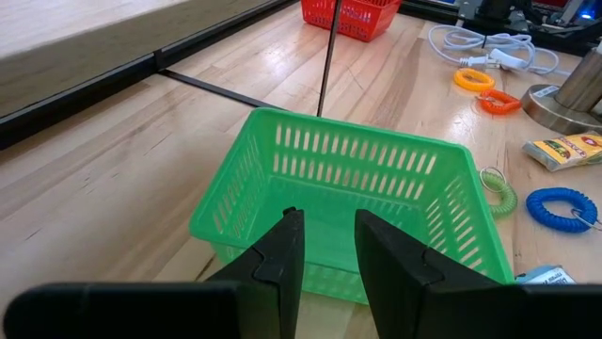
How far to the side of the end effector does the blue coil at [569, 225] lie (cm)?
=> right 20
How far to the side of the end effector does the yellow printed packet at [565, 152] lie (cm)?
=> right 24
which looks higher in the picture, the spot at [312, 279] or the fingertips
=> the fingertips
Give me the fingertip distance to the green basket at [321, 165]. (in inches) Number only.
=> 5
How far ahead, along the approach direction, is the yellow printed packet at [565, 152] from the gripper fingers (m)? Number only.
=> 0.18
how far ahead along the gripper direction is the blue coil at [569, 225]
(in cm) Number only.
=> 11
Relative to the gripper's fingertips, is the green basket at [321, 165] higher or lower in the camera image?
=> higher
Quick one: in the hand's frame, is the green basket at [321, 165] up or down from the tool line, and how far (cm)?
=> down 2
